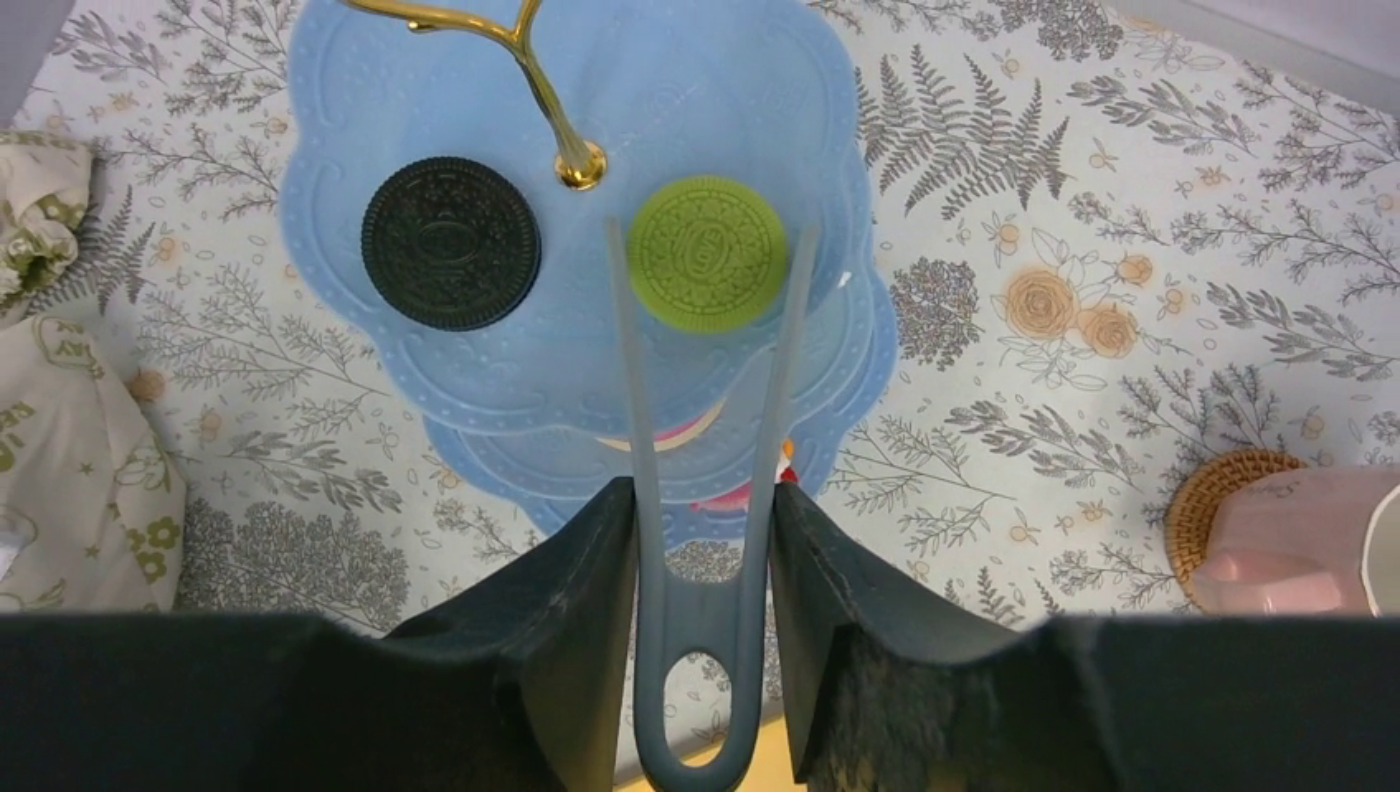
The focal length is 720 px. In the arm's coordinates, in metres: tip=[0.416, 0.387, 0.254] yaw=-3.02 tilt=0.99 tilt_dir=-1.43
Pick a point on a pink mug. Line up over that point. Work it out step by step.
Pink mug: at (1305, 528)
Spot straight below the gripper: (723, 487)
Offset right in the image ≈ 0.244 m
Offset up in the image ≈ -0.020 m
Image right, in the arm's axes = (cos(yaw), sin(yaw)) = (cos(-3.02), sin(-3.02)) = (-0.993, -0.121)
Image up, in the arm's axes = (-sin(yaw), cos(yaw)) = (0.121, -0.993)
Move = offset right × image right + offset up × image up = 0.244 × (-0.993, -0.121) + (-0.020) × (0.121, -0.993) = (-0.245, -0.010) m
Goal = tip + move = (0.416, 0.387) + (-0.245, -0.010) = (0.171, 0.377) m
Distance to move = √((-0.245)² + (-0.010)²) = 0.245 m
Lined up before moving (within 0.02 m)? 0.245 ≥ 0.02, so no
